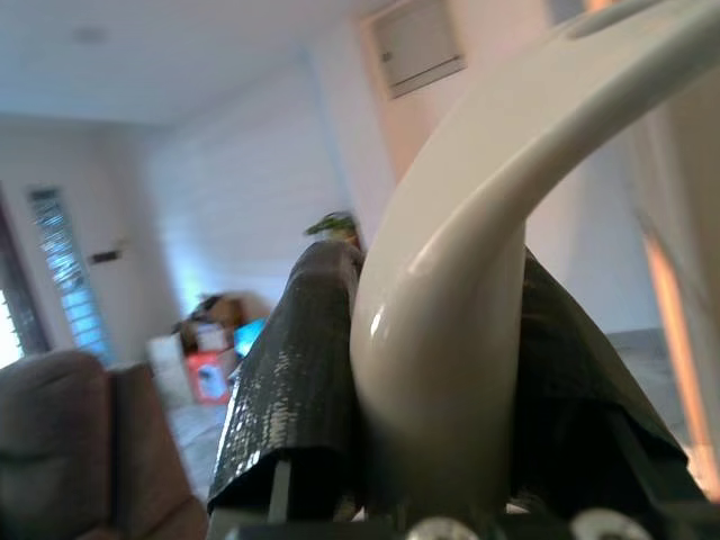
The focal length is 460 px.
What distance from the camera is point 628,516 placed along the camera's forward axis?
65 millimetres

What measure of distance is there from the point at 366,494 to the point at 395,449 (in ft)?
0.034

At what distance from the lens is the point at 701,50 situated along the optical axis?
61 mm

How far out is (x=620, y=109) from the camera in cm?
6.4

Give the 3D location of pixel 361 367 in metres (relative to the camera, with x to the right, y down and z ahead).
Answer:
(0.000, 0.013, 0.059)

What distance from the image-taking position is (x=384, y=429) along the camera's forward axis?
0.192ft

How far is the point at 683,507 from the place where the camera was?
65 mm

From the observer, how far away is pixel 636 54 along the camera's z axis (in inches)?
2.50

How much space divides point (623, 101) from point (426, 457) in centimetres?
5.6

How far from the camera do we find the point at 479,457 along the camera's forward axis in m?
0.060

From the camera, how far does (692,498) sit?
0.214 ft

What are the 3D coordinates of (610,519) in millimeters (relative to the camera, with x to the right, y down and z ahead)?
(37, 37, 66)

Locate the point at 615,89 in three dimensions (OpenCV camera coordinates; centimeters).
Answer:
(3.6, -2.5, 6.3)

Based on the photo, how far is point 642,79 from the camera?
6.3 centimetres

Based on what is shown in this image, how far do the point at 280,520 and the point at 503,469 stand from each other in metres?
0.031
